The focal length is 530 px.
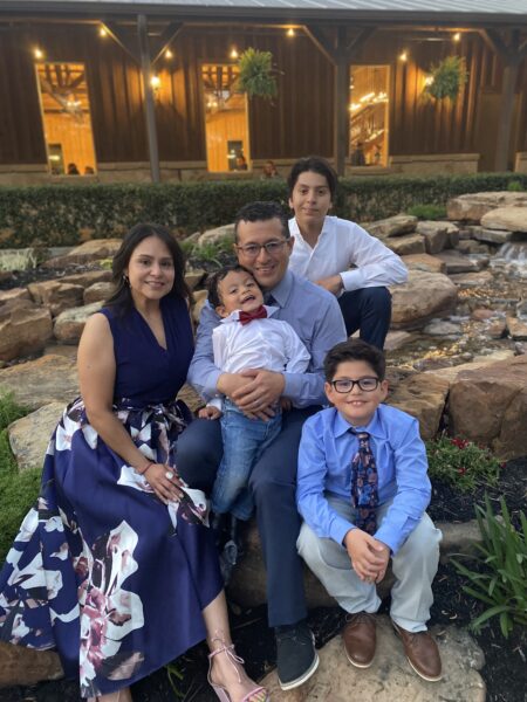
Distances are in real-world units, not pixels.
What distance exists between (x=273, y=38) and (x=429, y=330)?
1022 centimetres

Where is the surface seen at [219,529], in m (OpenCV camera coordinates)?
(-0.18, 0.73, 2.16)

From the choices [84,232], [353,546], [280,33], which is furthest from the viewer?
[280,33]

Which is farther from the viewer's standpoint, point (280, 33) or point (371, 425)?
point (280, 33)

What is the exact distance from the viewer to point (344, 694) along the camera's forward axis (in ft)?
5.89

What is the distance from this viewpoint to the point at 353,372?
6.29ft

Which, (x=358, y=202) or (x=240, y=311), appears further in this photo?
(x=358, y=202)

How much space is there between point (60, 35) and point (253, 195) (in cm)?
685

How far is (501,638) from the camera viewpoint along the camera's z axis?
196 centimetres

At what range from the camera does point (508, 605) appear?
1.98 metres

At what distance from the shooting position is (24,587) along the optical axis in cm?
201

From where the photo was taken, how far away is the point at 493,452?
2.76 metres

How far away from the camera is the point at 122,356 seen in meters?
2.13

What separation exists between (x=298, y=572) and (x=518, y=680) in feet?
2.79

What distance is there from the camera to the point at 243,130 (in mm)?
13070

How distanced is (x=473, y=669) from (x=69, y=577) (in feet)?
4.92

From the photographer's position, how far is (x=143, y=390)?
86.2 inches

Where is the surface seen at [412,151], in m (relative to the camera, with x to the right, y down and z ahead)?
(3.89, -5.21, 13.89)

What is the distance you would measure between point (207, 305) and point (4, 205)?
7.05 meters

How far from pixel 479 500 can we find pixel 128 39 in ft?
31.1

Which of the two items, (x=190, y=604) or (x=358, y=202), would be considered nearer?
(x=190, y=604)

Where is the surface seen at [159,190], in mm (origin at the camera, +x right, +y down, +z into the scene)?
(-1627, -2527, 8359)

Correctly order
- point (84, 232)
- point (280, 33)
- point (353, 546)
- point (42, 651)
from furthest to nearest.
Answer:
1. point (280, 33)
2. point (84, 232)
3. point (42, 651)
4. point (353, 546)
